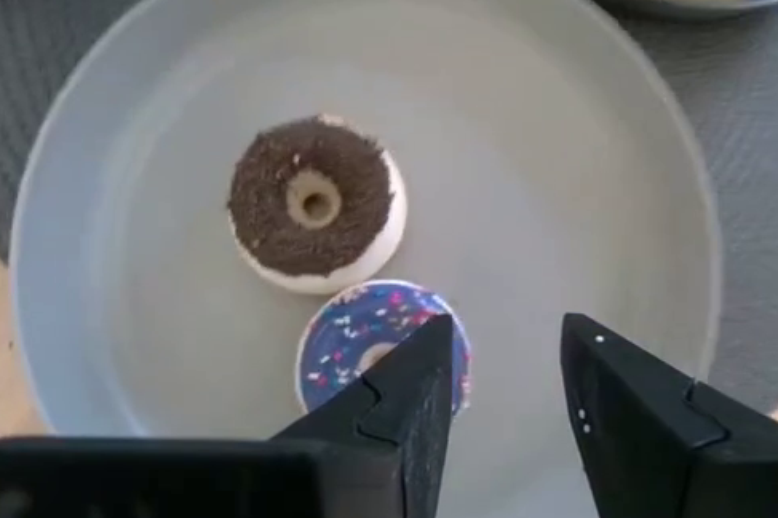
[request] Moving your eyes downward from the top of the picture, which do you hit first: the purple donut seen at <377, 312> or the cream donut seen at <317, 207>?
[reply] the cream donut
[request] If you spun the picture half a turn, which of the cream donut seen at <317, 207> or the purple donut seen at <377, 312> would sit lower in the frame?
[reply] the cream donut
